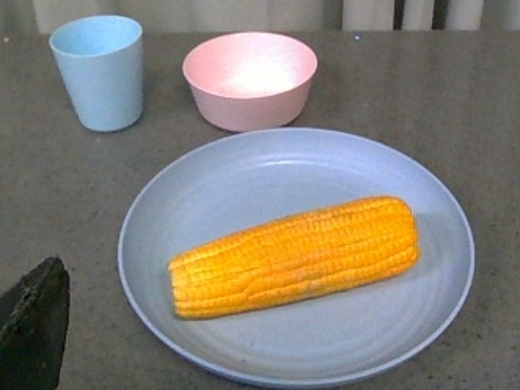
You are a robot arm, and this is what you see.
Q1. Not the length, the width: how wide is the corn?
A1. 5.0 cm.

Q2. Which is closer to the camera if you compare the grey plate and the corn?
A2. The corn.

Q3. Determine the length of the corn.
A3. 15.0 cm.

